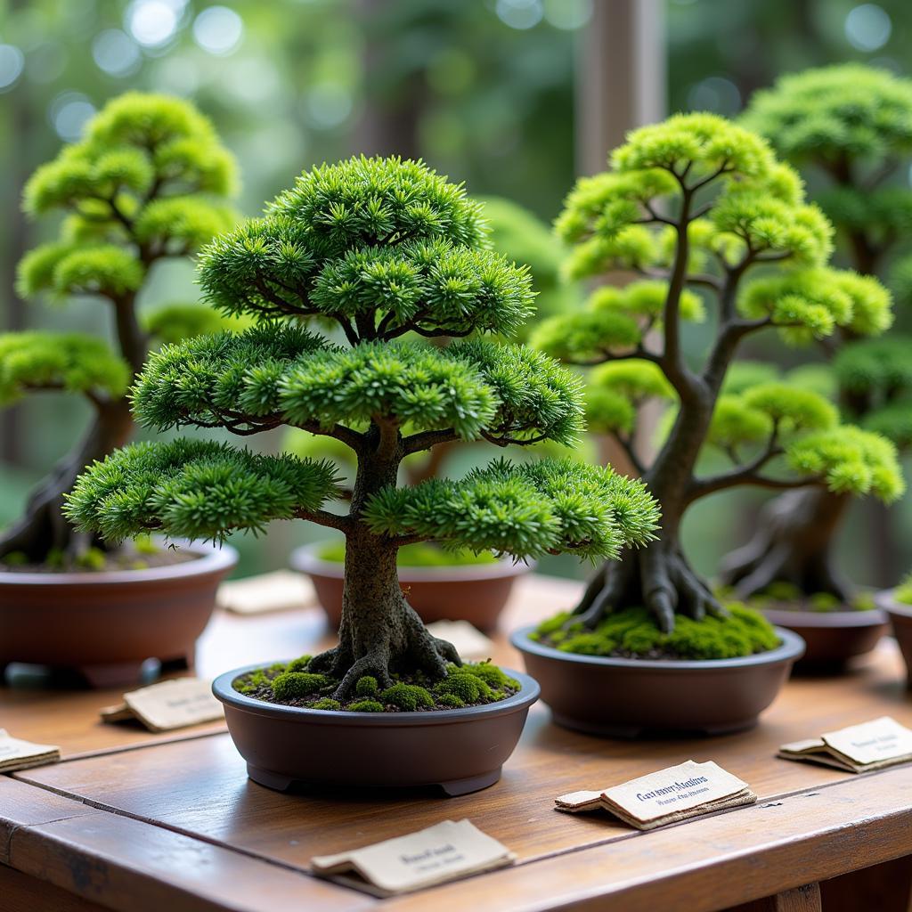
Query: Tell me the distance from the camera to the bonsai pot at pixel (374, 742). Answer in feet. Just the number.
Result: 4.0
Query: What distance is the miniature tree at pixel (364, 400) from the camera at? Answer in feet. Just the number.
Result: 3.8
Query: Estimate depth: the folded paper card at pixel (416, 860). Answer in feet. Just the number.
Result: 3.6
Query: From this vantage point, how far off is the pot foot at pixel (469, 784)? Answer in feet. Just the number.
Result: 4.2
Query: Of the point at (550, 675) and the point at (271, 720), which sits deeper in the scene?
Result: point at (550, 675)
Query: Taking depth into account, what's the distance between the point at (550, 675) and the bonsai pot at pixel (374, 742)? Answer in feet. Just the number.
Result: 0.9
